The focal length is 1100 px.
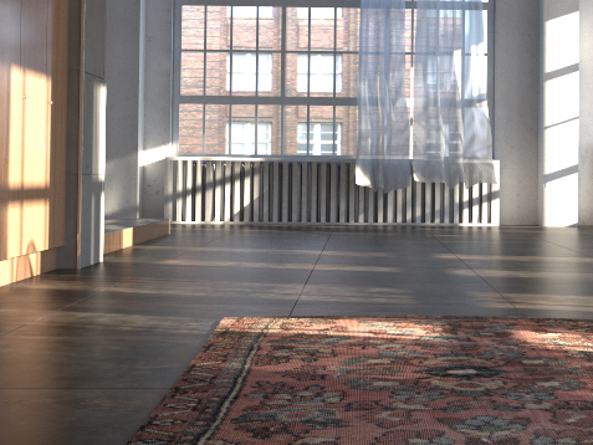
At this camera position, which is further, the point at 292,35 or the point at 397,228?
the point at 292,35

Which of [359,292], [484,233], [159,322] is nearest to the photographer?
[159,322]

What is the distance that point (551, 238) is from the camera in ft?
37.7

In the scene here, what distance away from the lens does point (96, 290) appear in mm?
6304

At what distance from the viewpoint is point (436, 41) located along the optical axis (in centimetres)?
1419

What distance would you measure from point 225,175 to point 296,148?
101 cm

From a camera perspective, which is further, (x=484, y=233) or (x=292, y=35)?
(x=292, y=35)

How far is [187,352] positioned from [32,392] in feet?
2.66

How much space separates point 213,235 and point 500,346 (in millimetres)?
7813

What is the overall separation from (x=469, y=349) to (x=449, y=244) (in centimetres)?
642

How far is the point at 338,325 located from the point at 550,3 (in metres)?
10.4

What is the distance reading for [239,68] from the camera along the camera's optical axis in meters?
14.6

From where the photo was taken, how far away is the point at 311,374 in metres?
3.59

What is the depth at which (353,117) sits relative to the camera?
14539 millimetres

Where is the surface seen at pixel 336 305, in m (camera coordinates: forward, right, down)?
(5.57, 0.20, 0.41)

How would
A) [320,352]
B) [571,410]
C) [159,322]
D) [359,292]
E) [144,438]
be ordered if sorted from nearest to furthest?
[144,438]
[571,410]
[320,352]
[159,322]
[359,292]

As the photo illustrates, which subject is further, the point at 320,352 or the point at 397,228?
the point at 397,228

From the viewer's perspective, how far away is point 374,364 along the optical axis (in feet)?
12.3

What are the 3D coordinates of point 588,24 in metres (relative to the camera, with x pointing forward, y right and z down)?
(14.33, 3.90, -2.65)

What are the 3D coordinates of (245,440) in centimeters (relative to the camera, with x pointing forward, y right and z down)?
(274, -12, 53)

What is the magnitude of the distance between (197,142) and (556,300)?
9424 mm

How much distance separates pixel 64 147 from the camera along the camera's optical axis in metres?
7.58

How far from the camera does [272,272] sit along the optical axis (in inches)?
291
